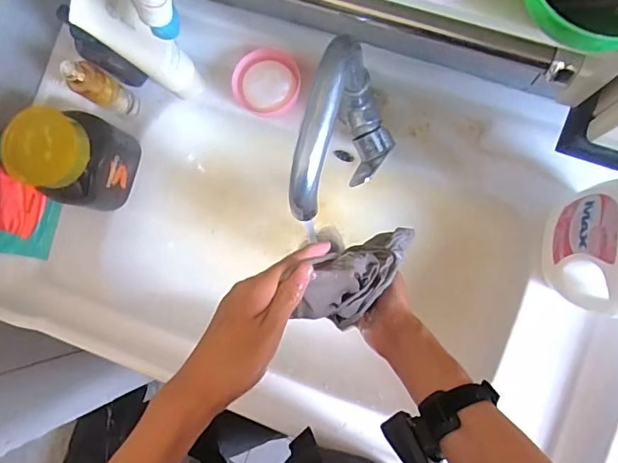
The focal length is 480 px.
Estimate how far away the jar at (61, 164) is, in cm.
59.7
